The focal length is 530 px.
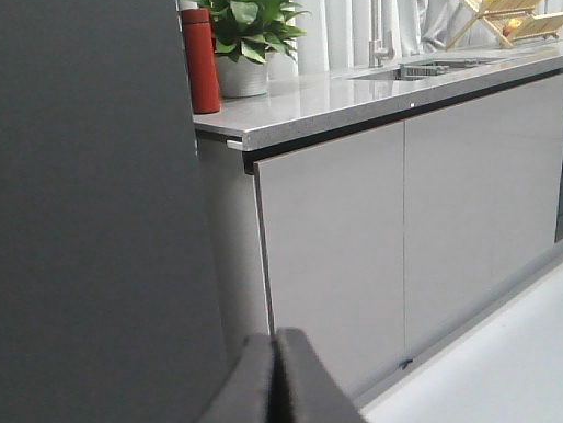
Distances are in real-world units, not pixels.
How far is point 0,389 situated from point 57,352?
79 mm

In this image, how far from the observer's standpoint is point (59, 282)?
2.341 feet

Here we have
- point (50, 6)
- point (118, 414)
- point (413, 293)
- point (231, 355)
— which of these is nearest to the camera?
point (50, 6)

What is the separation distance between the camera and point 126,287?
0.789 metres

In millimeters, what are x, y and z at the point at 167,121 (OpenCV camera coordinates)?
(-166, -131, 778)

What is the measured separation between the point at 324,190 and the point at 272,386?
115.3 centimetres

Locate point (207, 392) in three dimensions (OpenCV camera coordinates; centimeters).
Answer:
(-12.8, 31.5, 92.8)

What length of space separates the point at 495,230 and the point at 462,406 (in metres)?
0.650

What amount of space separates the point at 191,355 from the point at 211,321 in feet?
0.211

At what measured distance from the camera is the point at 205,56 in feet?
3.889

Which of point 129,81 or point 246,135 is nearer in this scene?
point 129,81

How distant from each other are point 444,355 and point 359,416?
182.2cm

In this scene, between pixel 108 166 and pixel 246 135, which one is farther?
pixel 246 135

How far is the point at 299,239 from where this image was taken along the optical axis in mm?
1204

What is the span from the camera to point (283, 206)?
1.155 metres

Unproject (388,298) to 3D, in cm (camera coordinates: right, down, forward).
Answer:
(30.2, 24.7, 152.0)

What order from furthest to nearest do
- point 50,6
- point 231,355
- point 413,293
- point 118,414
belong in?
point 413,293
point 231,355
point 118,414
point 50,6

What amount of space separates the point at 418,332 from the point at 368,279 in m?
0.372

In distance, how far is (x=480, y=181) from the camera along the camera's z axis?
69.02 inches

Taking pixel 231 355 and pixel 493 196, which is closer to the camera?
pixel 231 355

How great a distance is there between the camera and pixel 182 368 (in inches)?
34.77

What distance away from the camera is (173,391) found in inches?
34.63

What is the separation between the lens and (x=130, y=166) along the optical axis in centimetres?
75.7
